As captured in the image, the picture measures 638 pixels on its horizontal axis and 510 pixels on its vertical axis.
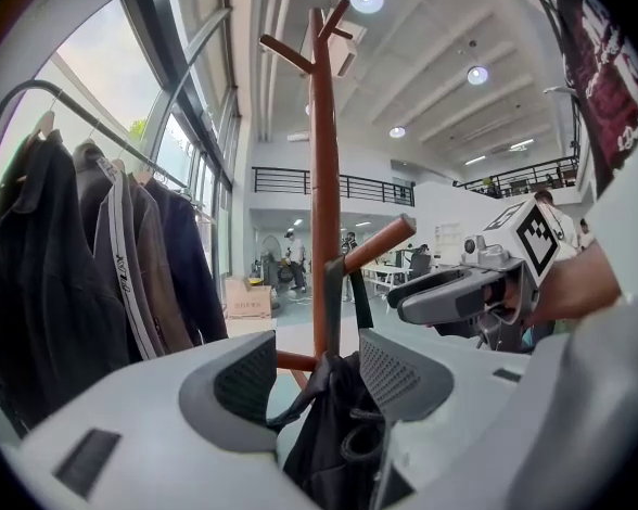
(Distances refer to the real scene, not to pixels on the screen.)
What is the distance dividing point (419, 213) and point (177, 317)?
6.709m

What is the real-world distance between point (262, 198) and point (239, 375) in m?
4.713

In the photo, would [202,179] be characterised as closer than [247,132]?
Yes

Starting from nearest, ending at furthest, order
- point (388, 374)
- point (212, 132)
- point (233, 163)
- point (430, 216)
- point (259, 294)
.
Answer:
point (388, 374), point (212, 132), point (259, 294), point (233, 163), point (430, 216)

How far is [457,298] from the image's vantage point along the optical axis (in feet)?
0.347

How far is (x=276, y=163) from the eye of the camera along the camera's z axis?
14.095 ft

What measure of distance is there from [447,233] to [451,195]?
4.199 feet

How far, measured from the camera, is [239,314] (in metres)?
2.356

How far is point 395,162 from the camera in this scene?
17.228 feet

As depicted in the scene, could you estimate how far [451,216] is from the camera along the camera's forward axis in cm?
429.7

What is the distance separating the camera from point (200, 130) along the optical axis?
4.217ft

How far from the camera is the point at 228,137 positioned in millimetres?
2774

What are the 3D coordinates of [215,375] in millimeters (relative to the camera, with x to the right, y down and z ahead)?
(-43, 51, 52)

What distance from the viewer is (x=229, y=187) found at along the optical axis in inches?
116.90

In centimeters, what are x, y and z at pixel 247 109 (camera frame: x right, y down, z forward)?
(-162.4, -339.0, 283.9)

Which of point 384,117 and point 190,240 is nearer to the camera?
point 190,240

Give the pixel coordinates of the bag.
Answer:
(328, 443)

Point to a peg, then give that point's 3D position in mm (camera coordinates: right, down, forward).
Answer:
(384, 243), at (46, -8, 111)

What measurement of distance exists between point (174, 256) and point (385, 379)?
62.2cm
